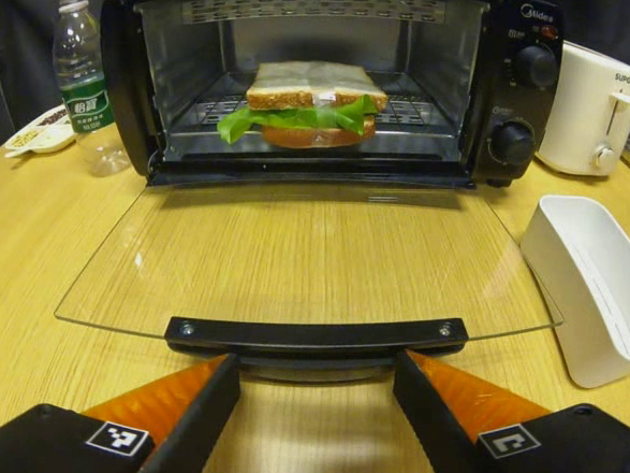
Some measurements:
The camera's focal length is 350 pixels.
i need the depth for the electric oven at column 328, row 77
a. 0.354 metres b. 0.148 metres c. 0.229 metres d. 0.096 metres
c.
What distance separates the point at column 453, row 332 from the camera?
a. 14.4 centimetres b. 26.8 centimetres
a.
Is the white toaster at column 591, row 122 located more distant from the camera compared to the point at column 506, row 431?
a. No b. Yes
b.
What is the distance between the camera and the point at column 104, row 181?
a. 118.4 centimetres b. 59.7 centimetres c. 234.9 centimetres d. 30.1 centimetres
d.
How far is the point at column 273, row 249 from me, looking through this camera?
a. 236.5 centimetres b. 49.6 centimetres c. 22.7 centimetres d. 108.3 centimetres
c.
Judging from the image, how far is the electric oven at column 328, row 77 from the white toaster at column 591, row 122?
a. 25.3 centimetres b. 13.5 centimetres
a.
